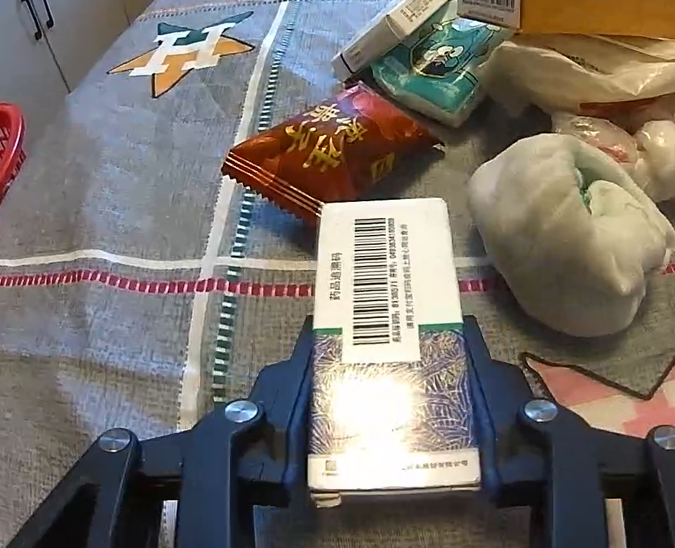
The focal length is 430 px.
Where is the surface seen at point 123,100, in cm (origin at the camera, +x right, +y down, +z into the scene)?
(-12.7, -9.4, 21.3)

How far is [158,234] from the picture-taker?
0.159 m

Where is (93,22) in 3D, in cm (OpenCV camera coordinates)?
(-72.6, -66.9, 93.1)

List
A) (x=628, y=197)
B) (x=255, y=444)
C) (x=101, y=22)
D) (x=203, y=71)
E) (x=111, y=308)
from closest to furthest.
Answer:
1. (x=255, y=444)
2. (x=628, y=197)
3. (x=111, y=308)
4. (x=203, y=71)
5. (x=101, y=22)

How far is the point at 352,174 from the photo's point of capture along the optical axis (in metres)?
0.139

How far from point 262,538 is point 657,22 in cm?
23.2

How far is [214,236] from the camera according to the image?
0.157 metres

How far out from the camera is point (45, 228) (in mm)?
165

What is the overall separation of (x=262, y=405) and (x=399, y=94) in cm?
15.0

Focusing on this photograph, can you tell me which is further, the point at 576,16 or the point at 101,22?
the point at 101,22

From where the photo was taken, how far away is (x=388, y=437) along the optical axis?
84 millimetres

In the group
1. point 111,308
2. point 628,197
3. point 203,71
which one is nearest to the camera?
point 628,197

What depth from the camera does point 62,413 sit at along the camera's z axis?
0.119 m

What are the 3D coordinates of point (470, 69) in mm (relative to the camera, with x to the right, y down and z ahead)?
(55, -86, 161)

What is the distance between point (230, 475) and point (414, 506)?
60 mm

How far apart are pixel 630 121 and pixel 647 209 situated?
48mm

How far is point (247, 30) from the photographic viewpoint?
0.246m

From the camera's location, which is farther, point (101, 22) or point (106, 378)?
point (101, 22)

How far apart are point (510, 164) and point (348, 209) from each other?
4.6cm

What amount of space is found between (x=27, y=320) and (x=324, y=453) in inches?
5.31

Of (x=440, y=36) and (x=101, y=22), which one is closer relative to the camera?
(x=440, y=36)

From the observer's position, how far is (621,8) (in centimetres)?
11.3

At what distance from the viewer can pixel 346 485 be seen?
7.8 cm
